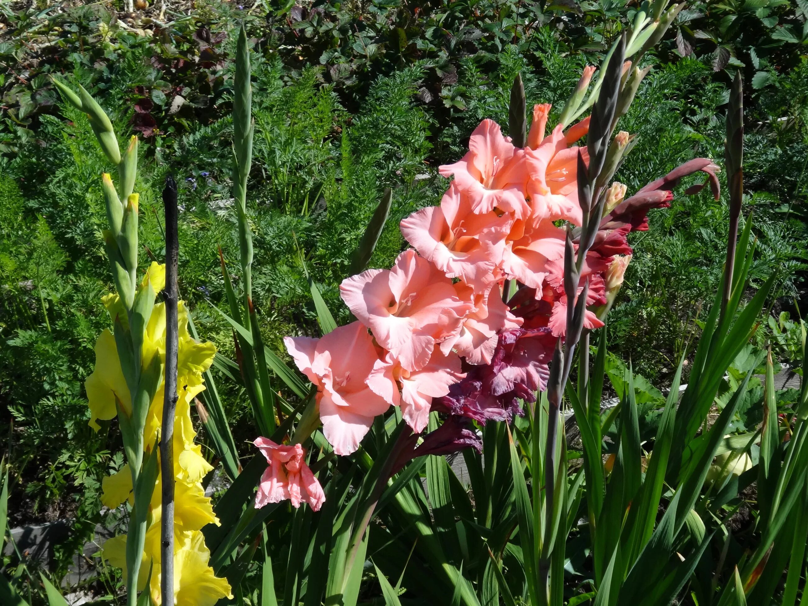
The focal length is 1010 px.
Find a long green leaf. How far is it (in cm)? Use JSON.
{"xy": [657, 469], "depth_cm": 109.0}
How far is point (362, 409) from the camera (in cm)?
83.6
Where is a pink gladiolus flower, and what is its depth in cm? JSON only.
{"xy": [407, 307], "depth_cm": 85.5}
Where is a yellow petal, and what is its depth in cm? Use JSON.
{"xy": [106, 381], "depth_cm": 75.9}
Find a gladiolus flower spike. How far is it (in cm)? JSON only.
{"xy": [466, 283], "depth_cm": 83.7}
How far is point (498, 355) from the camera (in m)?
0.88
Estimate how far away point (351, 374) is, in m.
0.84
